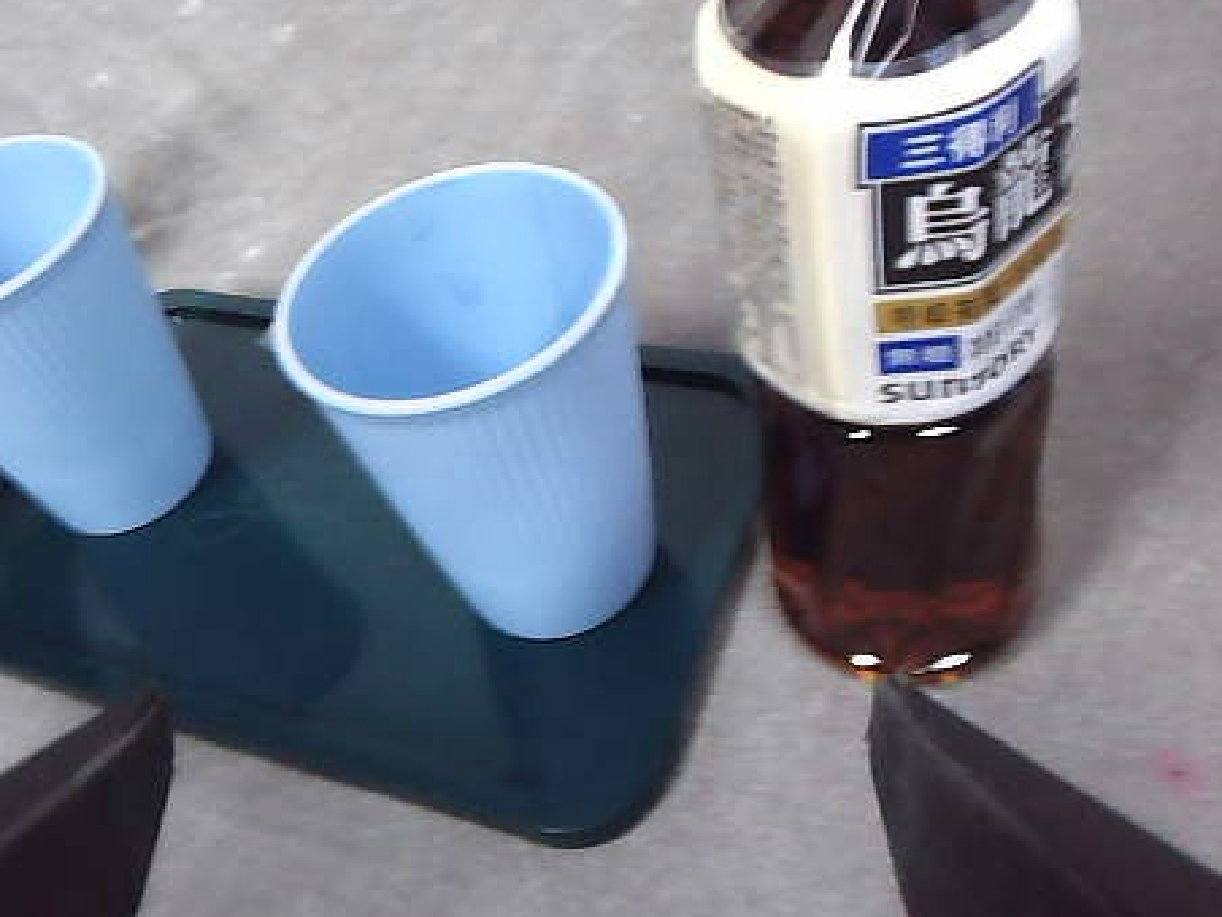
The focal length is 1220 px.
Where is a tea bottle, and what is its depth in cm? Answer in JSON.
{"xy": [890, 247], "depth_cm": 20.0}
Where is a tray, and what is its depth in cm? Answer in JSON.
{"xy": [309, 626], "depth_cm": 35.2}
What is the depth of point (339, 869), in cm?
30.4
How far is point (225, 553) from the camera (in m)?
0.379
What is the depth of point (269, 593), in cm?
36.3
